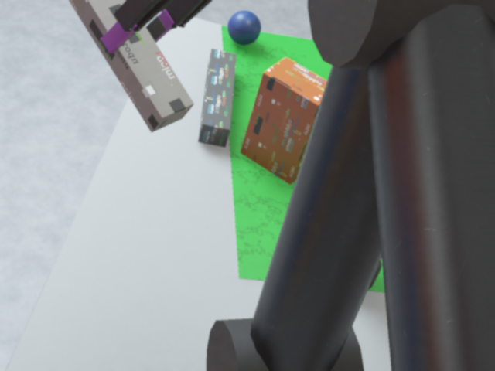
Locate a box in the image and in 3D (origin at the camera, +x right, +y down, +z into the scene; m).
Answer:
(217, 99), at (-0.045, -0.131, 1.263)

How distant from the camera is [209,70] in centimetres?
131.2

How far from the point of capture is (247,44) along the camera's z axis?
4.717 ft

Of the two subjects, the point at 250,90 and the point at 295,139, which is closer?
the point at 295,139

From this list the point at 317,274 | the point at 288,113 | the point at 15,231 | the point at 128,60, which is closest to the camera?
the point at 317,274

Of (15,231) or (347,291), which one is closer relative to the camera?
(347,291)

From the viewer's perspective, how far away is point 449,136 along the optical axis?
45.3 cm

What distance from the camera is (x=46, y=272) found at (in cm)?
214.5

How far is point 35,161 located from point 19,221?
242mm

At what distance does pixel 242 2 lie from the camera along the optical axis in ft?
10.930

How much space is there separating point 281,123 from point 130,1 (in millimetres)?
408

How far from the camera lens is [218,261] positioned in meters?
1.076

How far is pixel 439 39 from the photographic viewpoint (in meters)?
0.469

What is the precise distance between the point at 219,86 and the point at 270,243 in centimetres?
29.5

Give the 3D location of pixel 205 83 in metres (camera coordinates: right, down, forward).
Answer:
(-0.068, -0.164, 1.340)

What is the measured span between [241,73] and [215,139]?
0.659 feet

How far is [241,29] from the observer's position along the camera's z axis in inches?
55.47

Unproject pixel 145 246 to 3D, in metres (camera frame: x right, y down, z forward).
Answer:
(-0.132, 0.078, 1.067)
